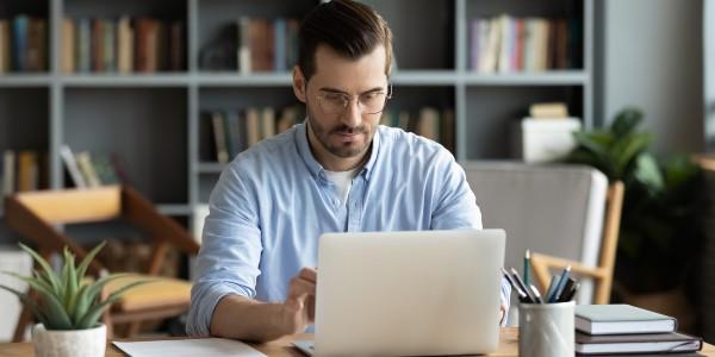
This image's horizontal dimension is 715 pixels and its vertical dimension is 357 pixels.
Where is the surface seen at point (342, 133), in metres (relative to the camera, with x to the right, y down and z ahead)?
(-0.03, -0.09, 2.37)

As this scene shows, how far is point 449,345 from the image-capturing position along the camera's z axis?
1.92 metres

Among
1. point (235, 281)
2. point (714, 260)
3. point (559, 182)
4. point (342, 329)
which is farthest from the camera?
point (714, 260)

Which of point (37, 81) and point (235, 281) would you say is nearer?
point (235, 281)

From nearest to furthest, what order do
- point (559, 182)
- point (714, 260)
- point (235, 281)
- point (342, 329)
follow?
point (342, 329)
point (235, 281)
point (559, 182)
point (714, 260)

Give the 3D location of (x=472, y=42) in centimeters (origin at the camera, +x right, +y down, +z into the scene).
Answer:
(51, -61, 547)

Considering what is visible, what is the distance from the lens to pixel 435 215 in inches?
101

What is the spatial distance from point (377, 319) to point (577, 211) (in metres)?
2.21

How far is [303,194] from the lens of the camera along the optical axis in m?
2.48

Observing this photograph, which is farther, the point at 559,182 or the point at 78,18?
the point at 78,18

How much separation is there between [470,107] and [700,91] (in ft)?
3.44

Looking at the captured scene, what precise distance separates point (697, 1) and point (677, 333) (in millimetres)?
3807

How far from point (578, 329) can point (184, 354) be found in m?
0.63

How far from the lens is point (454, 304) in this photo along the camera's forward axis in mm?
1870

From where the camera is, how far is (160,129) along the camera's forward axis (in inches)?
221

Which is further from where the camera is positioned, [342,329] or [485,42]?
[485,42]

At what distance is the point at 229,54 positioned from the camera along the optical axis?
18.2 ft

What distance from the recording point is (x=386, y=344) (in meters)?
1.88

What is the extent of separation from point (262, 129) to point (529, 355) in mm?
3754

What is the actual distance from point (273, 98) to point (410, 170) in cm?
317

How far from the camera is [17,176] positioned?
210 inches

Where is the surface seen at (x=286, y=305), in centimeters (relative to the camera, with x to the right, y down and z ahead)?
(-11, 20, 196)

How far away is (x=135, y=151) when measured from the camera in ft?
18.4
